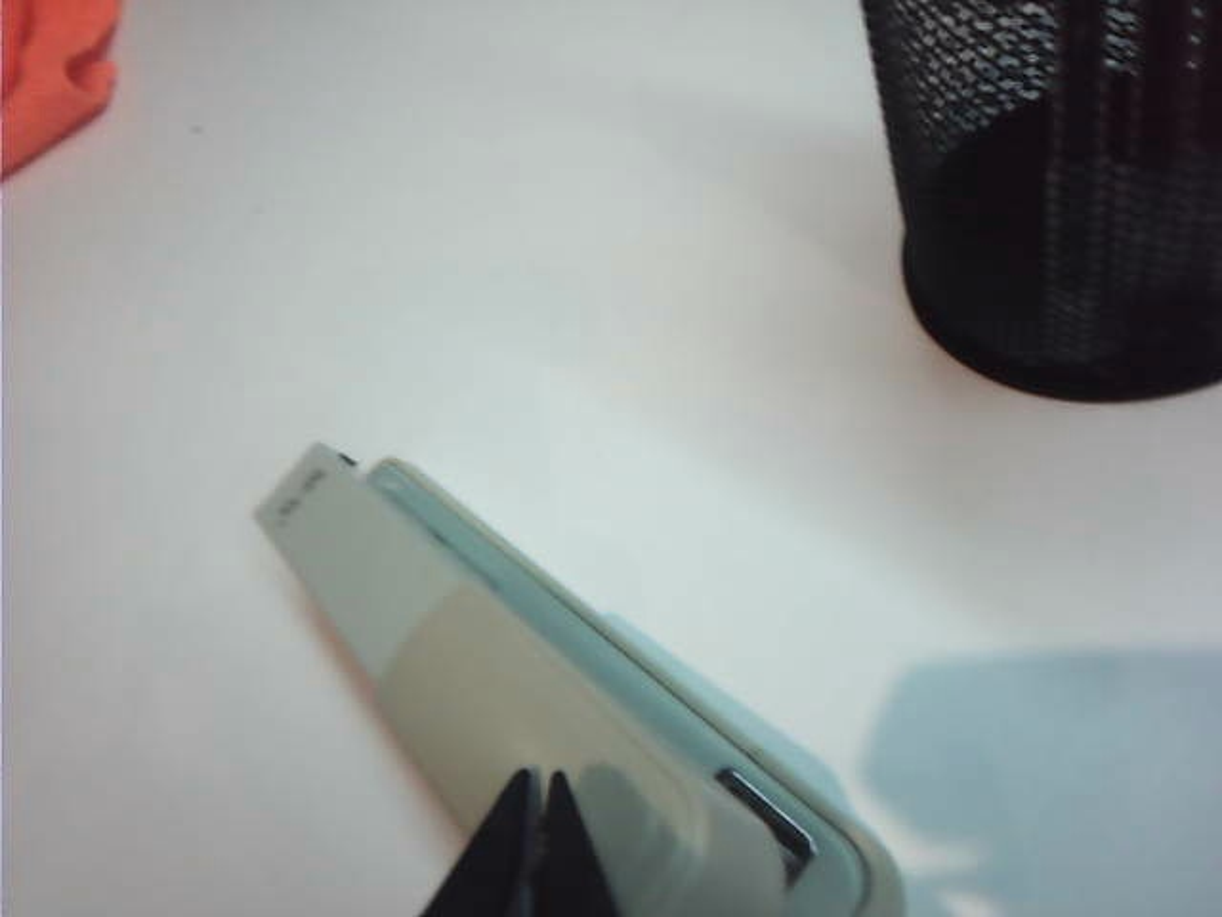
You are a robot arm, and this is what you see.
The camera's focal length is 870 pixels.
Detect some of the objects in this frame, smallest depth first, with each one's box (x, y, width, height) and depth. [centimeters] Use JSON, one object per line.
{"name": "black mesh pen holder", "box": [863, 0, 359, 401], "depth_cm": 13.1}
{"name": "orange cloth", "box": [2, 0, 118, 176], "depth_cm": 41.1}

